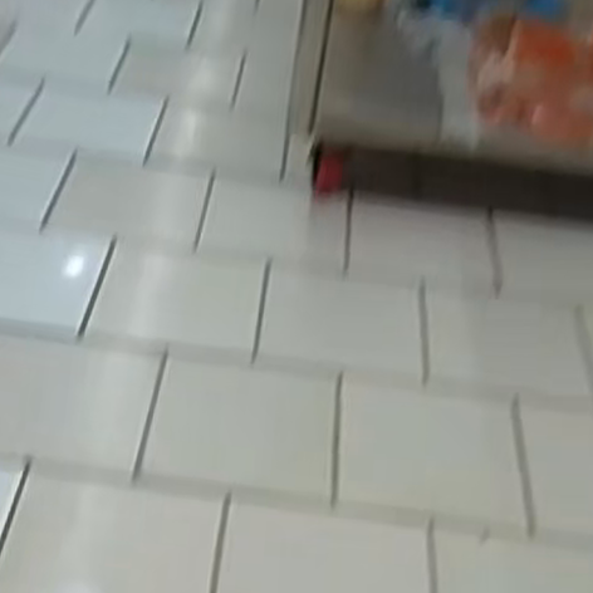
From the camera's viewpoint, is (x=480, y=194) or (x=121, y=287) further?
(x=480, y=194)

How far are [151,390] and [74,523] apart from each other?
19.2 cm

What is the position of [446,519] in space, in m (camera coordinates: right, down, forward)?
(0.147, 0.218, 0.965)

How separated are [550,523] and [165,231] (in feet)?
1.950

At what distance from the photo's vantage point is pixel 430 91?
1328 mm

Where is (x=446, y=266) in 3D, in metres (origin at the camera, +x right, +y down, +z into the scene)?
(0.192, -0.037, 1.281)

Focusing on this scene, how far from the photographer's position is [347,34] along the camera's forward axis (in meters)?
1.470

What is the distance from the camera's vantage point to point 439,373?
3.703 ft

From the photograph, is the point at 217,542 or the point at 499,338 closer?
the point at 217,542

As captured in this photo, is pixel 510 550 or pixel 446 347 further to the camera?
pixel 446 347

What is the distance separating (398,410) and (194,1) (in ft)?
3.261

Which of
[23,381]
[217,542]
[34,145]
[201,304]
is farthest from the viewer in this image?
[34,145]

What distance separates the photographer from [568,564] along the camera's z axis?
937 mm

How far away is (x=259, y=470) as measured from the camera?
97.9cm

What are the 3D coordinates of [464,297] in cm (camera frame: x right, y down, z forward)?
(20.7, 0.2, 123.8)

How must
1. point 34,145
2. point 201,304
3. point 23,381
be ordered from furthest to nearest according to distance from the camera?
1. point 34,145
2. point 201,304
3. point 23,381

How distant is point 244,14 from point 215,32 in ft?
0.299

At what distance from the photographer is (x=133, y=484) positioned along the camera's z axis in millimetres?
948

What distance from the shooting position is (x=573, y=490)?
1010mm

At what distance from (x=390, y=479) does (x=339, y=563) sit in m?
0.117

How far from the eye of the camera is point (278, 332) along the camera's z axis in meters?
1.150

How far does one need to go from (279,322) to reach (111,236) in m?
0.252

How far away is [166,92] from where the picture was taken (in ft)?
5.030
